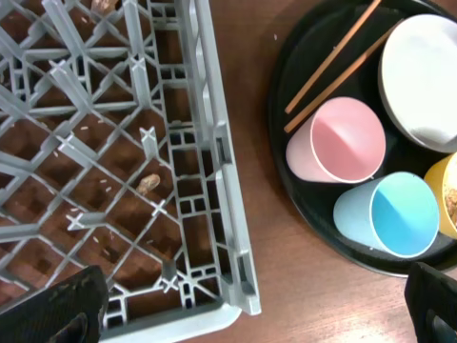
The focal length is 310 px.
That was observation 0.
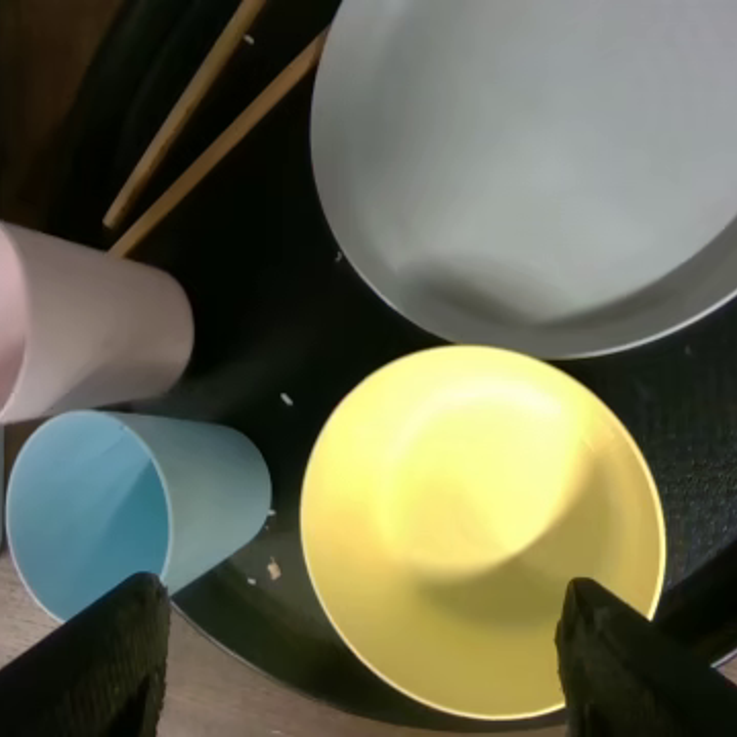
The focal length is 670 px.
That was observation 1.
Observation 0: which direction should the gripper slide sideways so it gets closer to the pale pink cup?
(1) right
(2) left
1
